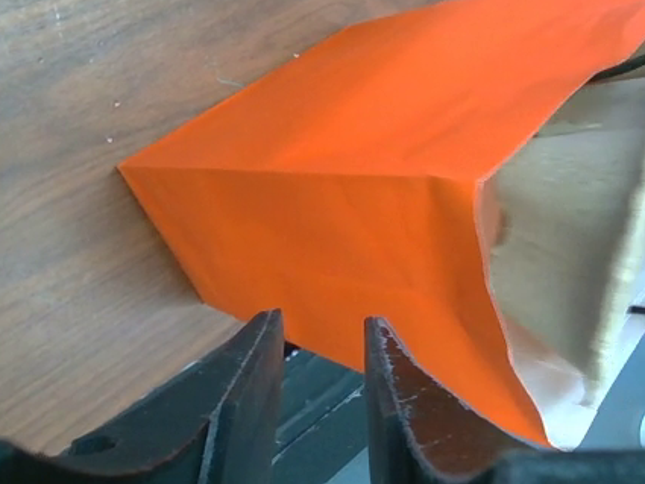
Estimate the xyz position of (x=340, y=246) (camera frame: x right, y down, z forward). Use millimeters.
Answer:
(7, 2, 222)

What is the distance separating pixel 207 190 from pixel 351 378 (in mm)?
251

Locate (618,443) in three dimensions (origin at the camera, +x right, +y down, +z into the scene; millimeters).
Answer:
(382, 261, 747)

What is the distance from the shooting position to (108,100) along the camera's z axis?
360 millimetres

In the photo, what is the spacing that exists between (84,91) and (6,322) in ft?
0.454

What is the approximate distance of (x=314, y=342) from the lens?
28.9 cm

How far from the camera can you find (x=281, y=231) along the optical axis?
253 mm

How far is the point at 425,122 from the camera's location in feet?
0.668

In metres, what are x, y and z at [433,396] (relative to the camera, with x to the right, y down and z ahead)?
(0.017, 0.024, 0.091)

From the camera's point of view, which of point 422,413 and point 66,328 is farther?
point 66,328

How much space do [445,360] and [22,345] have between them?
0.833ft

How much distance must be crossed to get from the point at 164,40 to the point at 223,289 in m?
0.164

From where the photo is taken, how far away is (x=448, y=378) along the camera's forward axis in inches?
8.36

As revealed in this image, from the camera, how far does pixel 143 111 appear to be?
1.222 feet

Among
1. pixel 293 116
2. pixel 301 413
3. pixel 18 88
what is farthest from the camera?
pixel 301 413

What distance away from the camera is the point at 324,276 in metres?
0.245

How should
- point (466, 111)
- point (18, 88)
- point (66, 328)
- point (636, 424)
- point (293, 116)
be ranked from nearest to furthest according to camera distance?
1. point (466, 111)
2. point (293, 116)
3. point (18, 88)
4. point (66, 328)
5. point (636, 424)

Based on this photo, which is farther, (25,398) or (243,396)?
(25,398)

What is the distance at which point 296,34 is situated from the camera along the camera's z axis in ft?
1.420

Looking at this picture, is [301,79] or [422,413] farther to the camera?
[301,79]

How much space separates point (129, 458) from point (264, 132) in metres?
0.234

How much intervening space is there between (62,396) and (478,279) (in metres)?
0.286

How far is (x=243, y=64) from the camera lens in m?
0.410
